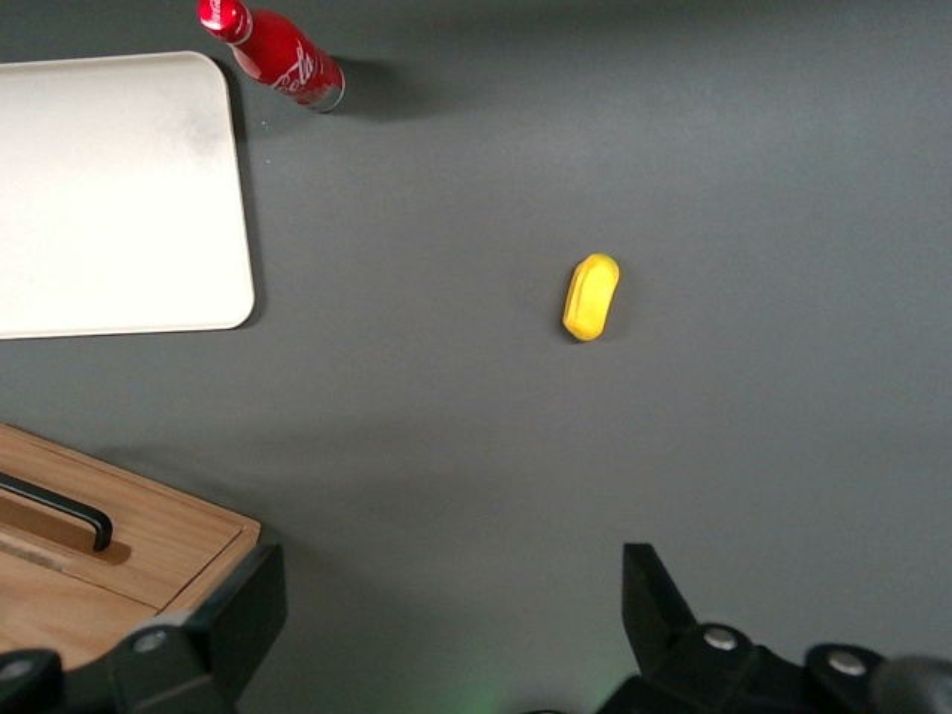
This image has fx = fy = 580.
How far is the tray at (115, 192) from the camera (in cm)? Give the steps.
Real size: about 26.7 cm
Opposite edges: (115, 56), (128, 333)
Size in pixels = sqrt((128 - 115)^2 + (333 - 56)^2) = 277 px
Depth = focal length * real size / size in pixels = 580 * 26.7 / 277 = 55.9 cm
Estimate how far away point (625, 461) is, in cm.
60.2
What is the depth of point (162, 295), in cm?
58.3
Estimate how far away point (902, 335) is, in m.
0.567
